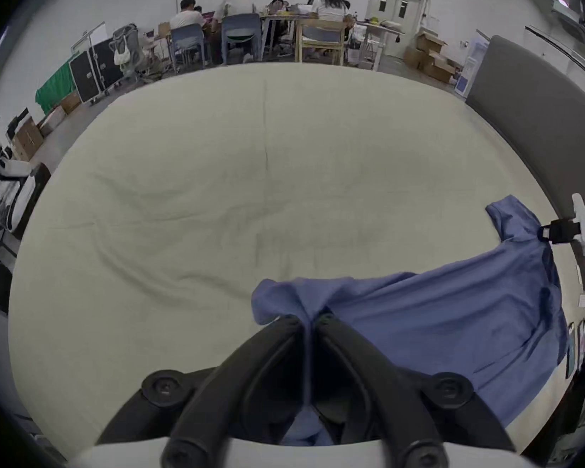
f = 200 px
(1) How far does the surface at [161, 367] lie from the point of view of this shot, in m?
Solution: 0.173 metres.
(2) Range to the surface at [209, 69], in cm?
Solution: 68.4 centimetres.
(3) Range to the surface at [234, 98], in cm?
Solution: 47.0 centimetres.
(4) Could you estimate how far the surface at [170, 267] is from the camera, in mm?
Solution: 235 millimetres.
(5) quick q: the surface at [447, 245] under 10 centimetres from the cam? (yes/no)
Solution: No.
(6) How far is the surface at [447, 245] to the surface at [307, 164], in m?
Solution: 0.267 metres.
